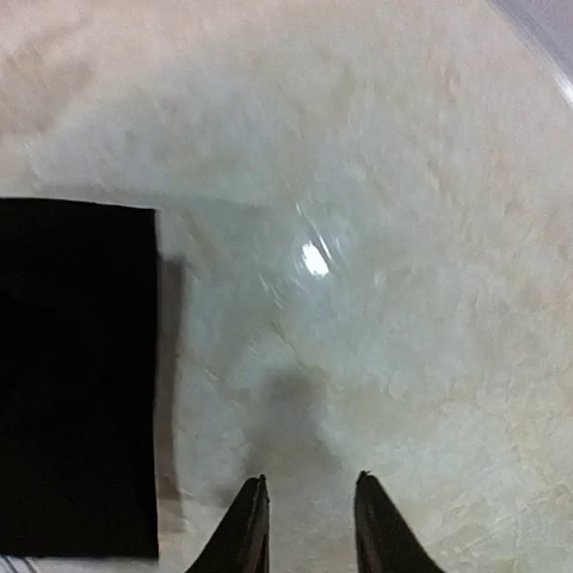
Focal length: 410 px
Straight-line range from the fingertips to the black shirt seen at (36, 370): 0.292 meters.
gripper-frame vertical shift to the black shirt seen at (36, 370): 0.094 meters down.
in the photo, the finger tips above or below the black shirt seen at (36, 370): Below.
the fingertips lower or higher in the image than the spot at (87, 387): Lower.
